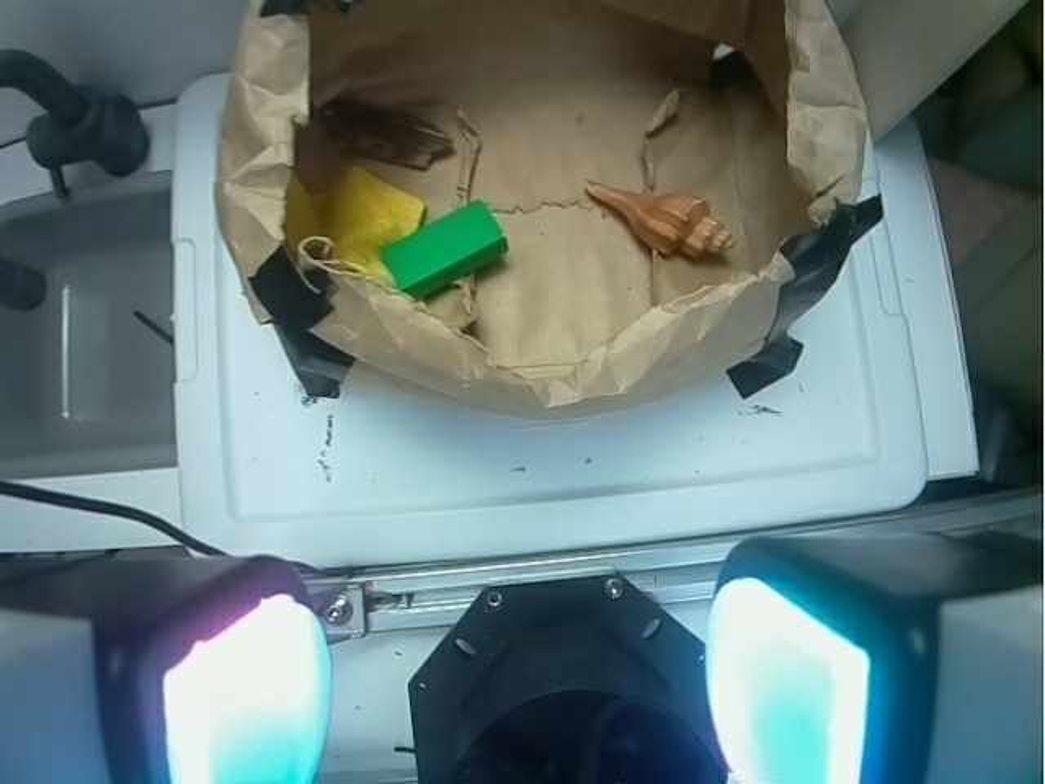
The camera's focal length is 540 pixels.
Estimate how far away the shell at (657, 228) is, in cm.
27.5
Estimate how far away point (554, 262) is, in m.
0.300
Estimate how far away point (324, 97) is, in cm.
28.5
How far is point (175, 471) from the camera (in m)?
0.303
